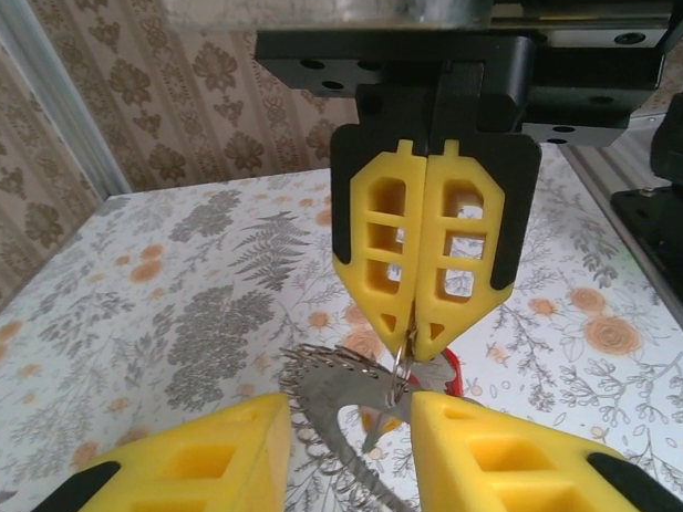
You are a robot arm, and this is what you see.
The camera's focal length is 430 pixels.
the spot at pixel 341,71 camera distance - 4.5 in
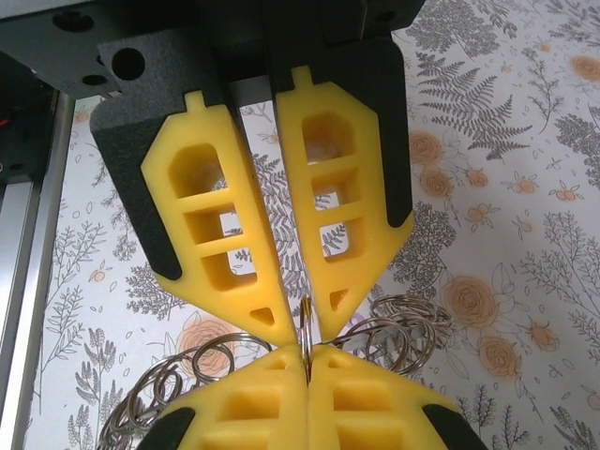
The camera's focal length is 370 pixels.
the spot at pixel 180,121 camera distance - 2.9 in
